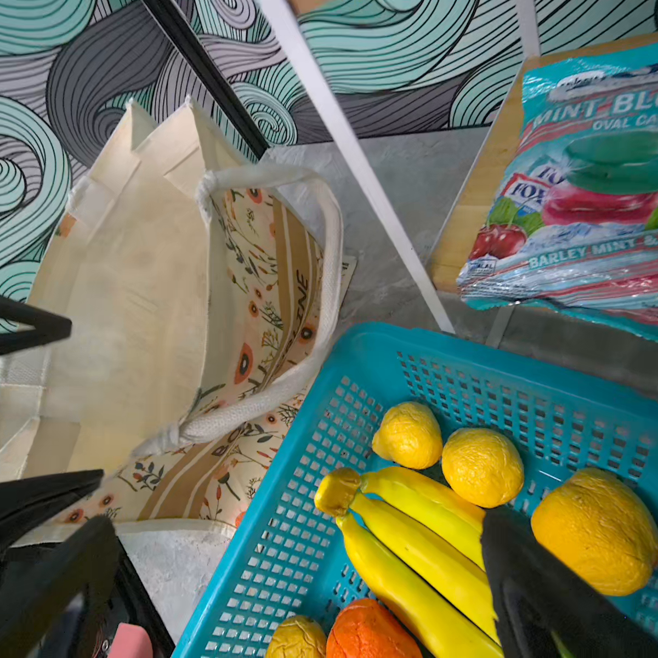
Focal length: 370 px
Scanning the photo from right to left, which object comes up first: the white handle or the yellow round fruit located at (592, 522)?
Answer: The yellow round fruit.
Measured horizontally, which is nearer the left border of the photo: the white handle or the yellow round fruit located at (592, 522)?
Answer: The white handle.
